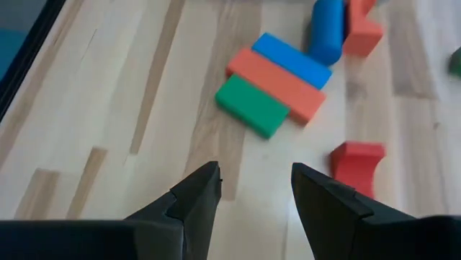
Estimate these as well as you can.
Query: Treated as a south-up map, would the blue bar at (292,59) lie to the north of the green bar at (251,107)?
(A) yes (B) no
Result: (B)
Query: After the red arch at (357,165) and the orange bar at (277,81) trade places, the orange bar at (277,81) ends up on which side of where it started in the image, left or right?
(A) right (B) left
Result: (A)
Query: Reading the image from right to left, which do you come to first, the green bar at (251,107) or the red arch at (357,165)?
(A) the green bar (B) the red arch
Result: (B)
